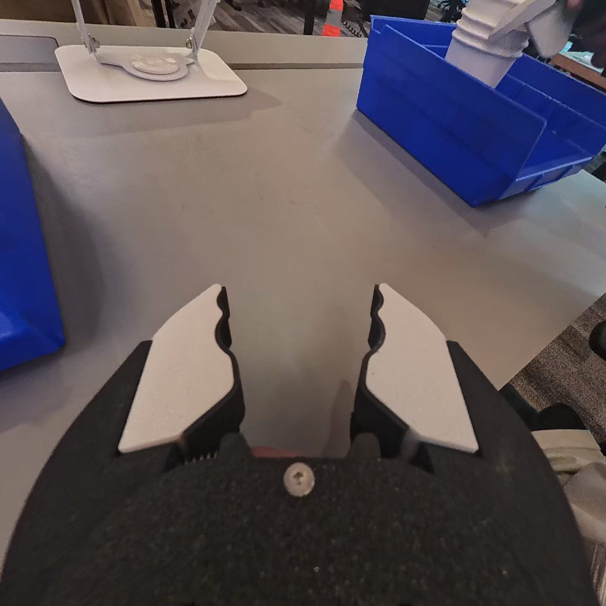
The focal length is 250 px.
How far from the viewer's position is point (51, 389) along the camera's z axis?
0.486 feet

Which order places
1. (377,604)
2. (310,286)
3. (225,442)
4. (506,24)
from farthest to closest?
(506,24)
(310,286)
(225,442)
(377,604)

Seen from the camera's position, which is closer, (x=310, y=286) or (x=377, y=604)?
(x=377, y=604)

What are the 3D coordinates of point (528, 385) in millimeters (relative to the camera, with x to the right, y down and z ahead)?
(929, 340, 1048)

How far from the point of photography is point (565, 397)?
1046mm

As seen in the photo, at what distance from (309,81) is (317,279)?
43.6 centimetres

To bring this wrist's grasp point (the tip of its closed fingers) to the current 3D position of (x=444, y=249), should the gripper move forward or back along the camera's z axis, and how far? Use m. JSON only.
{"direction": "forward", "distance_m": 0.130}

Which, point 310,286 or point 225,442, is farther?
point 310,286

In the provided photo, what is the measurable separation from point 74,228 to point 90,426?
220 mm

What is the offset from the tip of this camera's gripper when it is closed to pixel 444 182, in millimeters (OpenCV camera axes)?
(192, -153, 200)

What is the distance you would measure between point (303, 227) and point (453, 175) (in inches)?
8.82

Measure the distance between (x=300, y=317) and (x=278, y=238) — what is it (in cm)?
8.6

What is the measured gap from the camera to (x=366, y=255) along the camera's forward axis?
0.249 meters

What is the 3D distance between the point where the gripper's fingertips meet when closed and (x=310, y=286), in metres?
0.076

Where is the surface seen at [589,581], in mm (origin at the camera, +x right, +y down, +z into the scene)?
(46, 45, 41)

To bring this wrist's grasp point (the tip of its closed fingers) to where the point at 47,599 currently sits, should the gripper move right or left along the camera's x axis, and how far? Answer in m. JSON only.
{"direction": "left", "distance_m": 0.036}

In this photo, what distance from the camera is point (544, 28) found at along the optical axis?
261 millimetres

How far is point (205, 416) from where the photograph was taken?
0.211ft

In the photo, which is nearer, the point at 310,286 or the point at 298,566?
the point at 298,566

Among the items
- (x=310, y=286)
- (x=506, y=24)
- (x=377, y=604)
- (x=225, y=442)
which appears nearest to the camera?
(x=377, y=604)

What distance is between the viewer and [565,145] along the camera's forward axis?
364mm

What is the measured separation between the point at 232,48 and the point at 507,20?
43.9 cm

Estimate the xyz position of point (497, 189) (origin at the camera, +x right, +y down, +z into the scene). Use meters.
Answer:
(0.221, -0.129, 0.289)

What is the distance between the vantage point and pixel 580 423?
314 millimetres

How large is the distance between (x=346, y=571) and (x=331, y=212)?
274mm

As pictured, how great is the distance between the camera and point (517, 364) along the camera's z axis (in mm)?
212

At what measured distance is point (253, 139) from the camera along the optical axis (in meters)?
0.325
